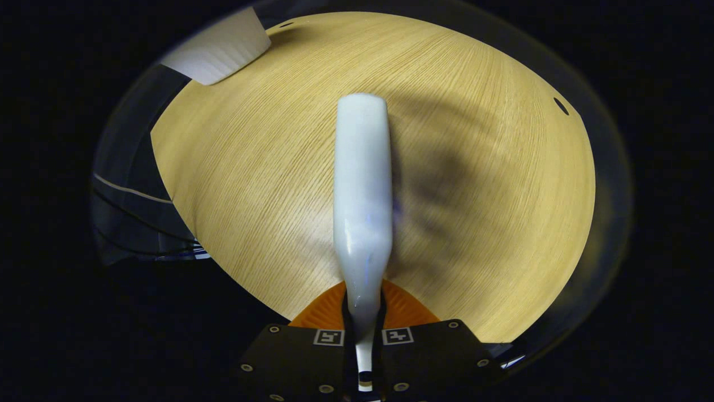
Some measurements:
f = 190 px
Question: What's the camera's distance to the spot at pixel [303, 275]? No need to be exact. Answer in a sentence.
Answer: Along the camera's viewing axis, the spot at pixel [303, 275] is 159 mm out.

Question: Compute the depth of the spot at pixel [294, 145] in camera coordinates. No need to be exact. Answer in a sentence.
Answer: From the lens, the spot at pixel [294, 145] is about 162 mm away.

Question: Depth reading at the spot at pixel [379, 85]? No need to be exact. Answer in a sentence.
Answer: The camera is separated from the spot at pixel [379, 85] by 159 mm.

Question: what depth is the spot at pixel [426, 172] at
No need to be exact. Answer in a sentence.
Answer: From the viewpoint of this photo, the spot at pixel [426, 172] is 152 mm away.

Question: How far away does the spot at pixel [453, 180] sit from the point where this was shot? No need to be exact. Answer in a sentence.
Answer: From where the picture was taken, the spot at pixel [453, 180] is about 149 mm away.

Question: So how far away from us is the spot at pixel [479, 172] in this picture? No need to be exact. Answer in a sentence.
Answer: By my estimate, the spot at pixel [479, 172] is 146 mm from the camera.

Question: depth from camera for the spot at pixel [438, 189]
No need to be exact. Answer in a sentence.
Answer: Relative to the camera, the spot at pixel [438, 189] sits at a depth of 150 mm.

